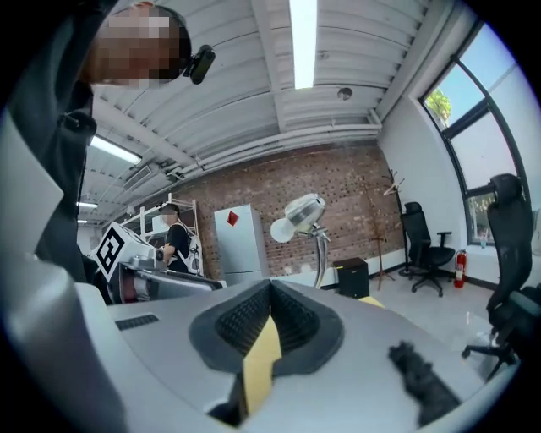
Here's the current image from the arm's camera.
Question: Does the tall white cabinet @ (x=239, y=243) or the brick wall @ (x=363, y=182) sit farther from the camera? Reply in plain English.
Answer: Given the tall white cabinet @ (x=239, y=243) and the brick wall @ (x=363, y=182), the farther one from the lens is the brick wall.

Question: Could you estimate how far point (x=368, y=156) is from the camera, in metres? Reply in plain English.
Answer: Relative to the camera, point (x=368, y=156) sits at a depth of 1.99 meters.

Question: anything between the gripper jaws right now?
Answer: a flat yellow strip-like piece

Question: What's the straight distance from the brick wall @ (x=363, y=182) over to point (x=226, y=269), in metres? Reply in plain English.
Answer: A straight line from the brick wall @ (x=363, y=182) to point (x=226, y=269) would be 2.58 meters long.

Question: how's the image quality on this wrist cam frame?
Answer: bright, wide fisheye, slightly soft

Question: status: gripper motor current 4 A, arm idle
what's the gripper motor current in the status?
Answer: The gripper motor current is 4 A.

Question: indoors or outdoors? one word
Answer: Indoors

